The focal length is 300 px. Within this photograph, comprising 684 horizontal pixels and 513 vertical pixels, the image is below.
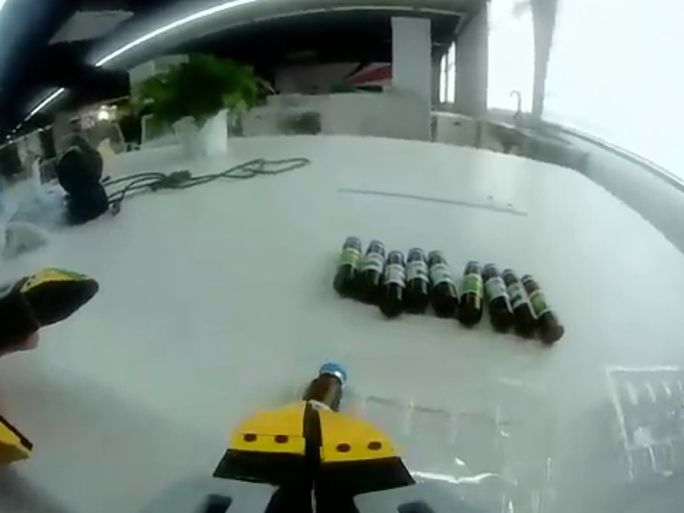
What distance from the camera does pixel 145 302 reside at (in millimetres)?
214

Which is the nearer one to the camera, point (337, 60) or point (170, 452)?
point (170, 452)

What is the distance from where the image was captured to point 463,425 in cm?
13.1

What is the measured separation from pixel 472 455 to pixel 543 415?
0.177 ft

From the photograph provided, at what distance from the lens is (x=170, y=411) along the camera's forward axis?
131 mm

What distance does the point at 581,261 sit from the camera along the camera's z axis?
0.28 meters

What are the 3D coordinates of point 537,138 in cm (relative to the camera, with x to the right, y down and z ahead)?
(113.5, -67.9, 136.5)

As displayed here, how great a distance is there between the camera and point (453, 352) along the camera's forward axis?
0.18 metres

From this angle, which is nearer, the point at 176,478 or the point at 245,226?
the point at 176,478

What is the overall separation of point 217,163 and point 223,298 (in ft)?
1.79

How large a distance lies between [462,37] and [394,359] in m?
5.01

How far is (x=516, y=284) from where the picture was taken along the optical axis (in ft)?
0.70

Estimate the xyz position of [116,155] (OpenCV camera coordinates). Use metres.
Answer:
(-1.099, -0.512, 1.112)

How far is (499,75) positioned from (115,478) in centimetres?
362.1

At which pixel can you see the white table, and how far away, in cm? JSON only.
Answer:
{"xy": [207, 281], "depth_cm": 24.4}

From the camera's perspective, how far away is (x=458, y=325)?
0.651 ft

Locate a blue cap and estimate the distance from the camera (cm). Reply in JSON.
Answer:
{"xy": [333, 371], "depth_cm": 14.4}

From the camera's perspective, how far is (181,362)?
0.17 metres

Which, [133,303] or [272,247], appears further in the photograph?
[272,247]

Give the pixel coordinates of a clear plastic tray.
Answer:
[654,408]
